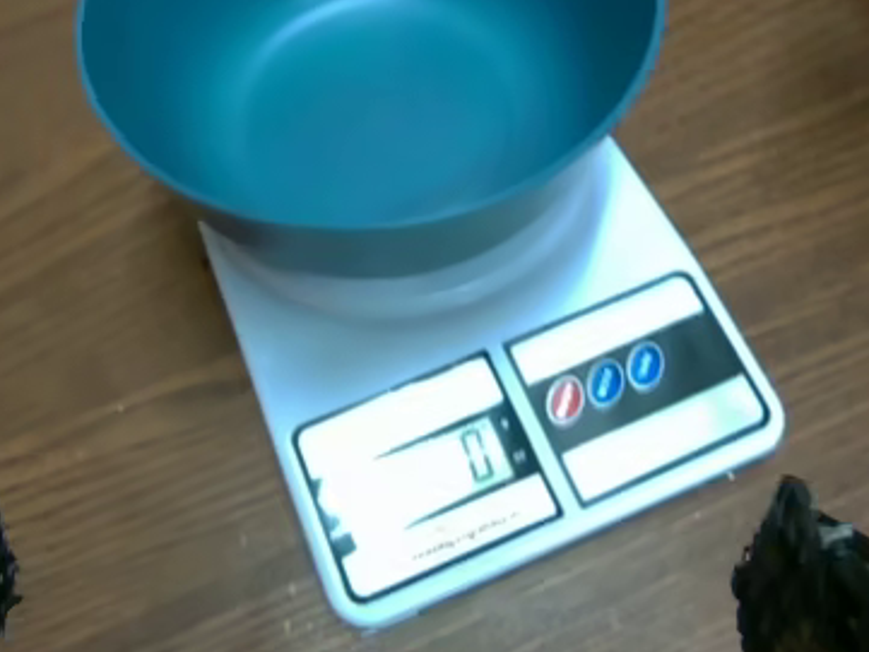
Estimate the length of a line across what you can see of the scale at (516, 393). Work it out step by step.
Physical size ≈ 15.0 cm
Edge pixels: (271, 434), (707, 280)
Size in pixels = sqrt((707 - 271)^2 + (434 - 280)^2) = 462 px
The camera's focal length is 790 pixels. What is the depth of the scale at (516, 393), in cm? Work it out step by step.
Distance from the camera = focal length * physical size / size in pixels = 790 * 15.0 / 462 = 25.6 cm
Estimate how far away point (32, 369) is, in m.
0.283
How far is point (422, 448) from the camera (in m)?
0.241
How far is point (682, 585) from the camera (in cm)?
23.4
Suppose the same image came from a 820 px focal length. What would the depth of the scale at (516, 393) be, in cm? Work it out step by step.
Distance from the camera = focal length * physical size / size in pixels = 820 * 15.0 / 462 = 26.6 cm
